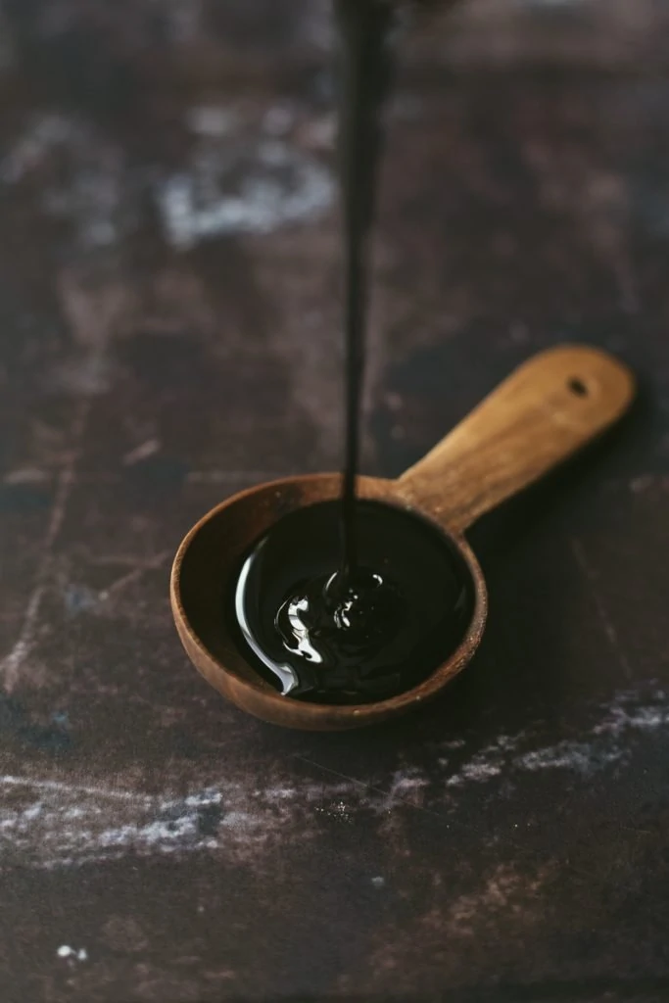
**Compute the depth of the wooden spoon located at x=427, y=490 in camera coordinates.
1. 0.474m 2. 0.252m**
2

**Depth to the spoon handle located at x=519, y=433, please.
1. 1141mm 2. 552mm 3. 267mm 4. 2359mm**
3

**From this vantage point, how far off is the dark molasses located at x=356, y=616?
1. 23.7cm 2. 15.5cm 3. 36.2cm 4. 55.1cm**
1

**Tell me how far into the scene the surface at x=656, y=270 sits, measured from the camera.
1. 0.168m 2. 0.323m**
2

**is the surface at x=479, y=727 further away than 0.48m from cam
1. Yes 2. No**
2

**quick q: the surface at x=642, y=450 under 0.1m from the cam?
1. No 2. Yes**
1

